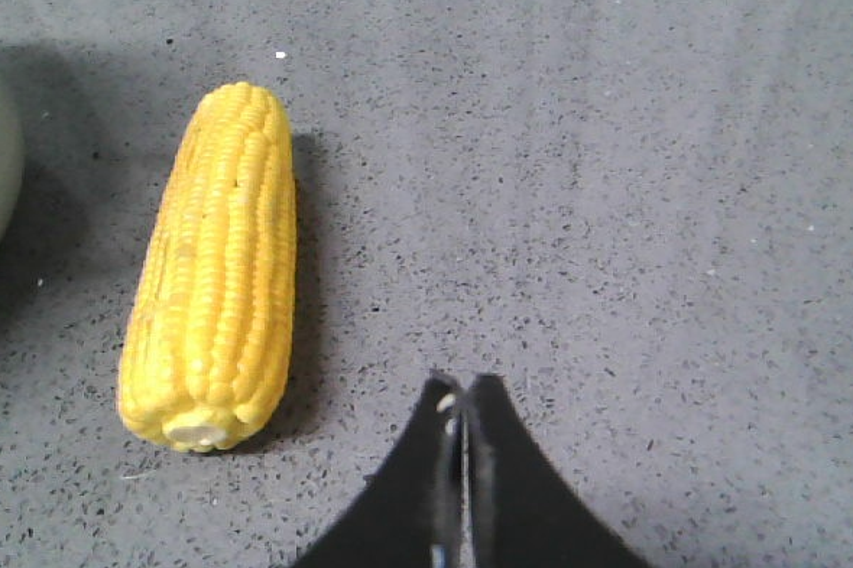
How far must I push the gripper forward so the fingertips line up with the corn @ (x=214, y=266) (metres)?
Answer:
About 0.114 m.
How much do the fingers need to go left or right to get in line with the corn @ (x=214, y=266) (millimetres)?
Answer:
Left by 79 mm.
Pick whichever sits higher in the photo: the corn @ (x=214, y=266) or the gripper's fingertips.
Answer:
The corn @ (x=214, y=266).
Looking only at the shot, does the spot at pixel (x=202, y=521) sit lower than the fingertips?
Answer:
Yes.
